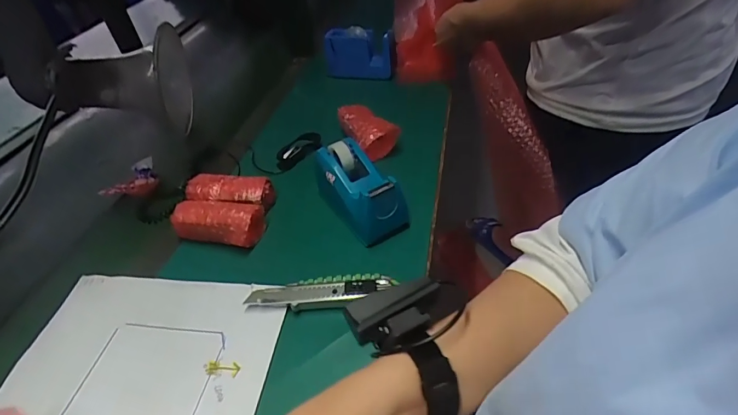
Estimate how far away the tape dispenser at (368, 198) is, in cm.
50.1
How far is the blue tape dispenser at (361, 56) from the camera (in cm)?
81.5
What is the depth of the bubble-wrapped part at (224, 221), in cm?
50.7
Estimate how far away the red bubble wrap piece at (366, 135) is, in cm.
62.8
